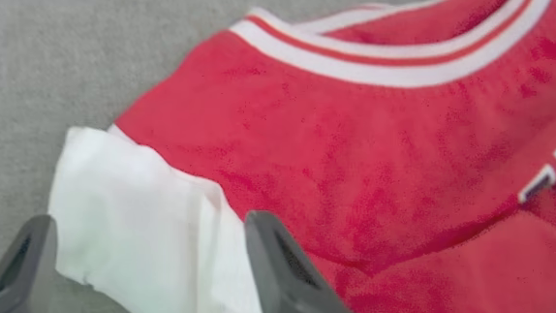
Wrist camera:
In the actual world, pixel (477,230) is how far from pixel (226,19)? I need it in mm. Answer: About 134 mm
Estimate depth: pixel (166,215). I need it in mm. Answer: About 163 mm
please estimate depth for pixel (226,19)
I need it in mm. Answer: About 224 mm
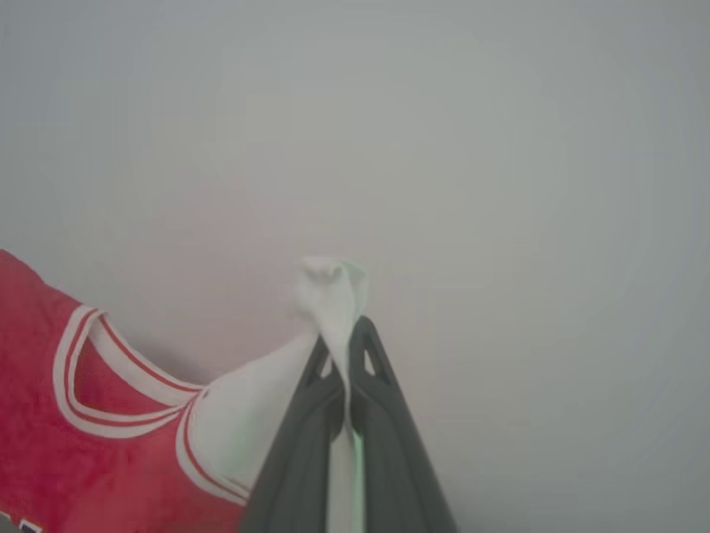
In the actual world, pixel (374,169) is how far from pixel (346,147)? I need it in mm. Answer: About 34 mm
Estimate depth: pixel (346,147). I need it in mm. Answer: About 348 mm
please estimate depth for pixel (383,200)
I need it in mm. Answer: About 346 mm
